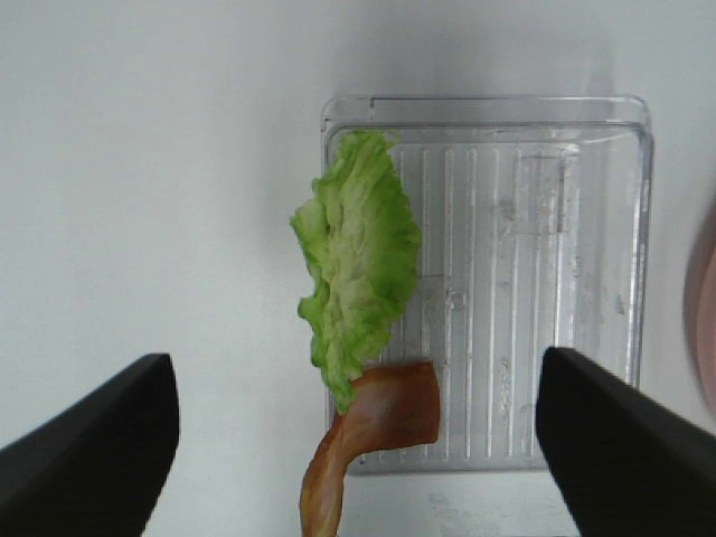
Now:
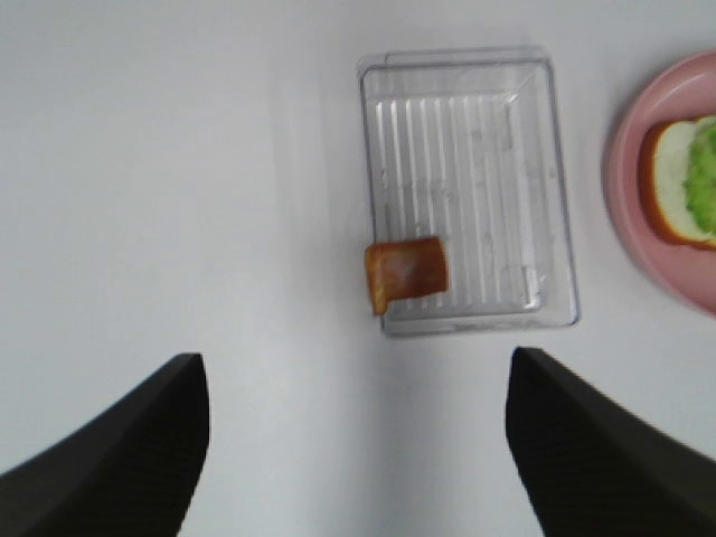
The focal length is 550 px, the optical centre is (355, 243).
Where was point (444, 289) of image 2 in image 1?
[433, 440]
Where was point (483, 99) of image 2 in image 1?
[526, 150]
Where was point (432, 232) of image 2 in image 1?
[424, 352]
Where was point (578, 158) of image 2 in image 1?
[659, 251]
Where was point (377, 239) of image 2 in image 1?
hidden
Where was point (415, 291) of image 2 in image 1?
[391, 441]
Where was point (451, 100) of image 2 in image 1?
[472, 150]
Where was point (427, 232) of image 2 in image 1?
[417, 352]
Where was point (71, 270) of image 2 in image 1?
out of view
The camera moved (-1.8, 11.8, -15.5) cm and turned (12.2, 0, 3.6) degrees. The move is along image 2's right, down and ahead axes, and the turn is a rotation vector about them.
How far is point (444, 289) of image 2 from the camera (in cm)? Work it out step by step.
Match in image 1: (433, 440)
Lens distortion: small
Without the rotation = (433, 440) rotated by (-12.2, 0, -3.6) degrees = (459, 579)
Parallax in y = 579 − 289 = 290 px
Pixels from centre = 579 − 243 = 336 px
Depth = (focal length × move down − pixels from centre × move ahead) / parallax = (550 × 11.8 − 336 × (-15.5)) / 290 = (6490 − (-5208)) / 290 = 11698 / 290 = 40.3 cm
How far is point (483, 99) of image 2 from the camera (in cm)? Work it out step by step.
Match in image 1: (526, 150)
Lens distortion: small
Without the rotation = (526, 150) rotated by (-12.2, 0, -3.6) degrees = (521, 258)
Parallax in y = 258 − 99 = 159 px
Pixels from centre = 258 − 243 = 15 px
Depth = (focal length × move down − pixels from centre × move ahead) / parallax = (550 × 11.8 − 15 × (-15.5)) / 159 = (6490 − (-232.5)) / 159 = 6722.5 / 159 = 42.3 cm
